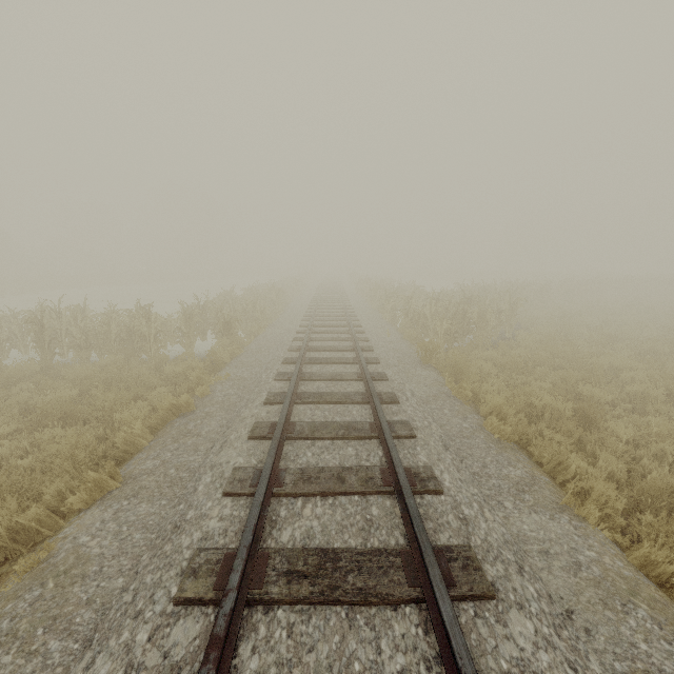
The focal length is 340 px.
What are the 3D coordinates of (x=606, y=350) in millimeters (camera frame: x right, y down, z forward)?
(8845, 433, 11078)

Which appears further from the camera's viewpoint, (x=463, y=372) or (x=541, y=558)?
(x=463, y=372)

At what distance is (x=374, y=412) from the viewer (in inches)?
225

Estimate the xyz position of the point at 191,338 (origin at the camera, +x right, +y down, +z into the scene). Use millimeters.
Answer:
(-4998, 54, 11547)

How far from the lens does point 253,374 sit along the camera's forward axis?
826cm

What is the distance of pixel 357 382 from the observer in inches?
288

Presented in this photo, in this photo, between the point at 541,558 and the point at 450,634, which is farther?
the point at 541,558

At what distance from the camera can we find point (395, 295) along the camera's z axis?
59.0ft

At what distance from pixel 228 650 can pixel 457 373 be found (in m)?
7.44

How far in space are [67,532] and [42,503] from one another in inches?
35.0

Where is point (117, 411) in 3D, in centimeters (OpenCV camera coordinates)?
(-408, 138, 626)

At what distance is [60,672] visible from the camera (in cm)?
229

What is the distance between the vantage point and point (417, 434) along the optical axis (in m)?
5.16

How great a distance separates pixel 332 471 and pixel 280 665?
6.66 ft

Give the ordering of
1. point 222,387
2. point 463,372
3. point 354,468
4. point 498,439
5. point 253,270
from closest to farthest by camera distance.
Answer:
point 354,468, point 498,439, point 222,387, point 463,372, point 253,270

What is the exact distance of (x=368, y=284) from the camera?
24750mm

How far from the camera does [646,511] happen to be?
441cm

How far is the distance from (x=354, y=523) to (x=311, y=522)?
44cm

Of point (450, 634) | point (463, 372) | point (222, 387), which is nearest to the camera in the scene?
point (450, 634)

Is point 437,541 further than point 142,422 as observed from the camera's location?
No

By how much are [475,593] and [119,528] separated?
3470 millimetres
